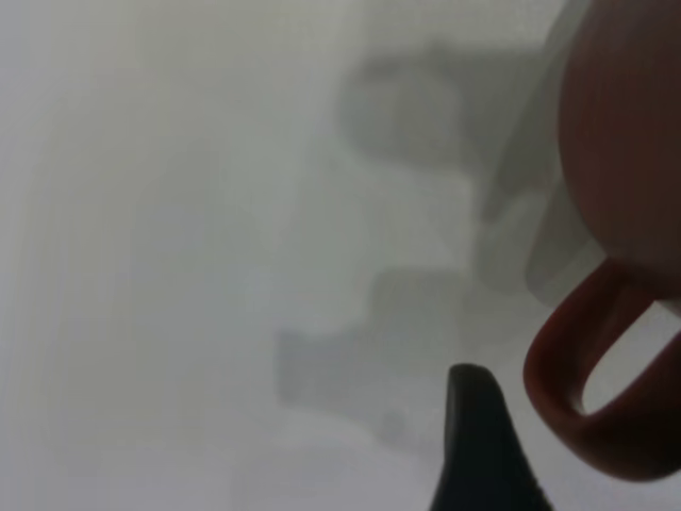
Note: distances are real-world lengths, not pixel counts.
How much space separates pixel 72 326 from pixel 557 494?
6.79 inches

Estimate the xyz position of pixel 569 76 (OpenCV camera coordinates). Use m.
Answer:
(0.061, -0.051, 0.180)

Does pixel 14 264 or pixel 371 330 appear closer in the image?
pixel 371 330

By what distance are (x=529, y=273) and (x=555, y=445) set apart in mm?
56

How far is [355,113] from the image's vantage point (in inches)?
7.65

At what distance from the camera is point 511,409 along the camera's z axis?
206 millimetres

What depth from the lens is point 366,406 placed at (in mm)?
214

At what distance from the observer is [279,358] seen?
217 mm

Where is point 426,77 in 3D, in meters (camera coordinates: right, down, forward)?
(0.023, -0.054, 0.188)

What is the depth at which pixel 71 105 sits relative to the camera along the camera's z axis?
0.213m

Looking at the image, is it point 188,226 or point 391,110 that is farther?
point 188,226

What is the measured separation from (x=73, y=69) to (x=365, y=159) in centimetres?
9.8

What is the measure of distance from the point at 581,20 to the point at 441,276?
0.265 feet

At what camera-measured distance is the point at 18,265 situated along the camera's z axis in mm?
230

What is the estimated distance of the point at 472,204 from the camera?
19.3 centimetres

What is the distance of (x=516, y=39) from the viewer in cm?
18.1

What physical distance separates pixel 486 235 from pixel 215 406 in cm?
10.9

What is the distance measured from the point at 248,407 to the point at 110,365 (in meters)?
0.052

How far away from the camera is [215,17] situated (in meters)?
0.197

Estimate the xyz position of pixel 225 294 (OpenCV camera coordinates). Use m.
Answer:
(-0.041, 0.010, 0.216)
